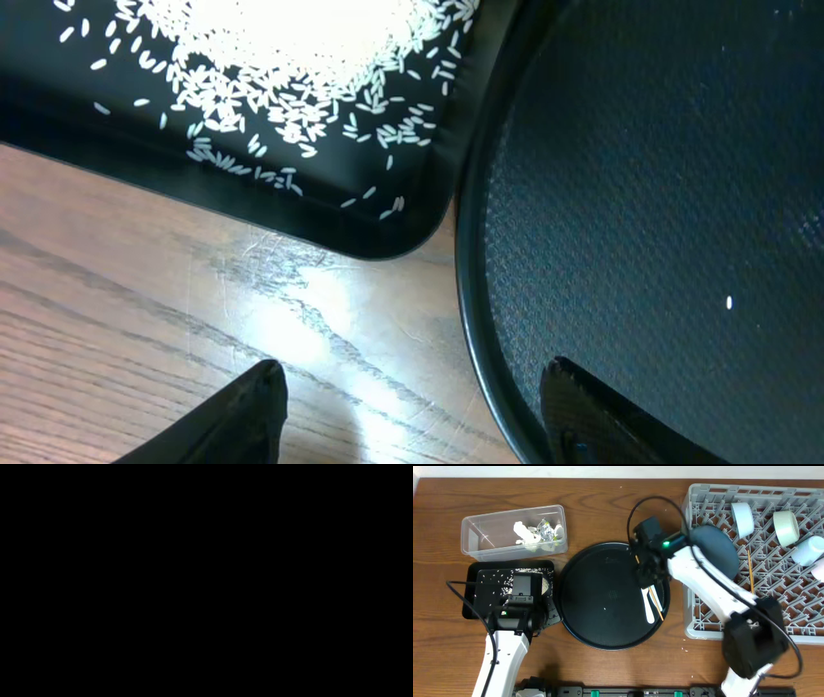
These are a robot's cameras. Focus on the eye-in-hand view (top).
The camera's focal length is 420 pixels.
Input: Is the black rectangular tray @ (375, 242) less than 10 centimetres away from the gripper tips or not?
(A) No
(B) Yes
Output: B
